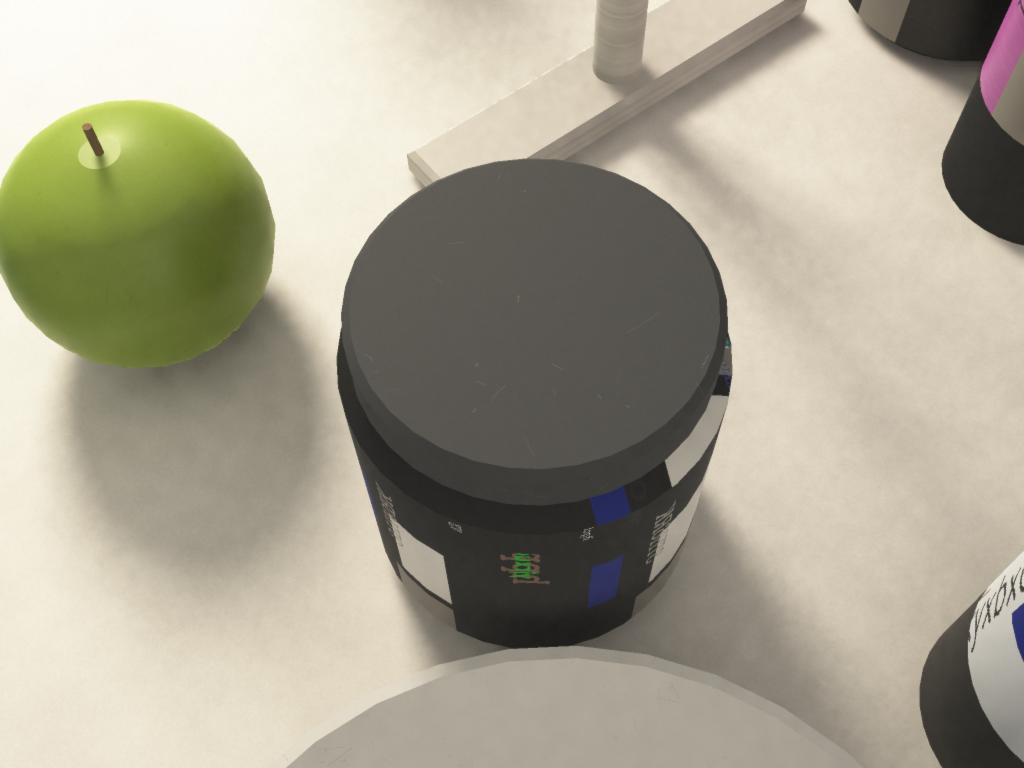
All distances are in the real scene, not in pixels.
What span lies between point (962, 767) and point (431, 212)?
18.9 cm

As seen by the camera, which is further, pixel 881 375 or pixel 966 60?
pixel 966 60

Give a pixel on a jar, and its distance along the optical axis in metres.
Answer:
(534, 395), 0.236 metres

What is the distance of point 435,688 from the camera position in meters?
0.28

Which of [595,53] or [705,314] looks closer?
[705,314]

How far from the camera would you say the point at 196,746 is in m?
0.31

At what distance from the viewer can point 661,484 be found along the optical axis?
246mm

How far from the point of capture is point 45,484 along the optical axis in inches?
13.55

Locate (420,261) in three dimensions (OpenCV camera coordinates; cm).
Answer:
(-2.0, -2.7, 25.3)

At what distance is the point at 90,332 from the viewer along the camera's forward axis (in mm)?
319

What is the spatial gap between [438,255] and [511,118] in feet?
0.52

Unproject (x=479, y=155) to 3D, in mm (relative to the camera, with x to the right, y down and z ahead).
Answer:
(-11, -76, 389)

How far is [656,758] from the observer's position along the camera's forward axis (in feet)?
0.93

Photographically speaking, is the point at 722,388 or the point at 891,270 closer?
the point at 722,388

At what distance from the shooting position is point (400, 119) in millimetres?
413

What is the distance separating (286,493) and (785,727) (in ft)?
0.51

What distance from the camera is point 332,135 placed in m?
0.41

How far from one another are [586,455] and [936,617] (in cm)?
14.6
